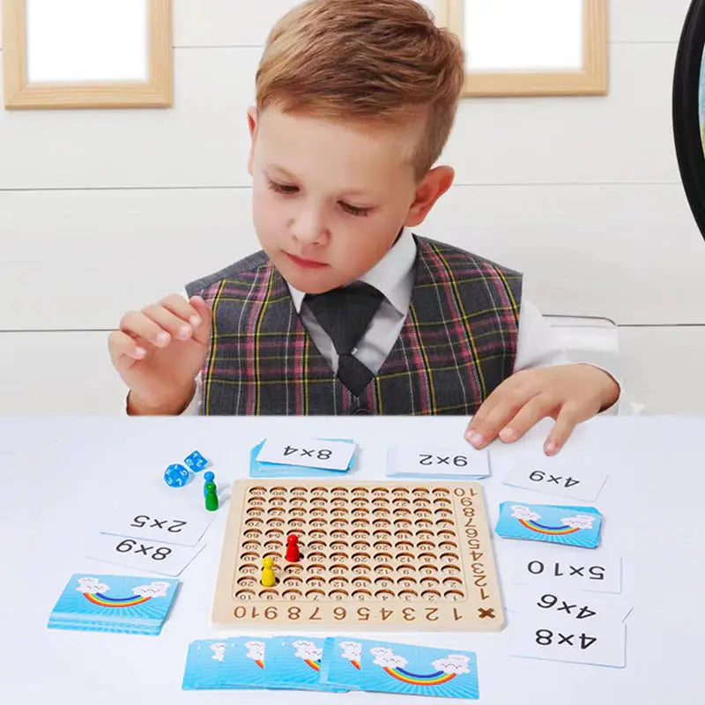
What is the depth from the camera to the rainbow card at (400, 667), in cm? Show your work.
Edge pixels: (322, 660), (478, 678)
Real span across the line of sight: about 7.5 cm
Span in the image = sqrt((478 - 322)^2 + (678 - 660)^2) = 157 px
Focal length: about 900 px
Depth = focal length * real span / span in the image = 900 * 7.5 / 157 = 43.0 cm
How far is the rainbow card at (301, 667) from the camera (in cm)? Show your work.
Edge pixels: (268, 686), (347, 689)
Real span across the line of sight: about 3.8 cm
Span in the image = sqrt((347 - 268)^2 + (689 - 686)^2) = 79 px
Depth = focal length * real span / span in the image = 900 * 3.8 / 79 = 43.3 cm
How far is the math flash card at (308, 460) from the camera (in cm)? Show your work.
Edge pixels: (250, 457), (354, 457)
Real span across the line of sight: about 7.6 cm
Span in the image = 354 - 250 = 104 px
Depth = focal length * real span / span in the image = 900 * 7.6 / 104 = 65.8 cm
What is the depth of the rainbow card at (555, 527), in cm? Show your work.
Edge pixels: (497, 520), (602, 529)
Real span across the line of sight: about 6.5 cm
Span in the image = sqrt((602 - 497)^2 + (529 - 520)^2) = 105 px
Depth = focal length * real span / span in the image = 900 * 6.5 / 105 = 55.7 cm
